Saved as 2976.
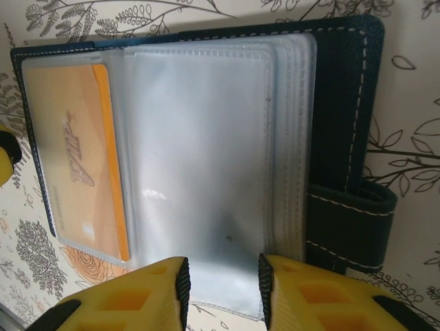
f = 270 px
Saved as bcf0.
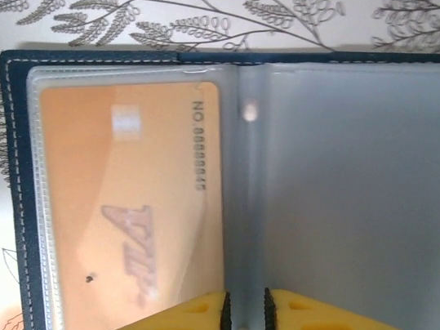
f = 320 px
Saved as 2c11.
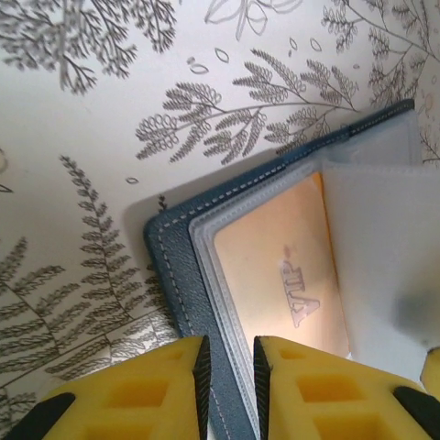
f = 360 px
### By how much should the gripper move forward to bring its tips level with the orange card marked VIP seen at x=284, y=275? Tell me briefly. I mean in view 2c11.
1.4 inches or so.

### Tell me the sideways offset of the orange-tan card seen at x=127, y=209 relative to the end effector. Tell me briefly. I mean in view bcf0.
Looks like 1.4 inches to the left.

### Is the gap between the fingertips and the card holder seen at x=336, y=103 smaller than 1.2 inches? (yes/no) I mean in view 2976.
No

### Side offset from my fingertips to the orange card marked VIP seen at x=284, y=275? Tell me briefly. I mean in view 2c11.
It's 0.7 inches to the right.

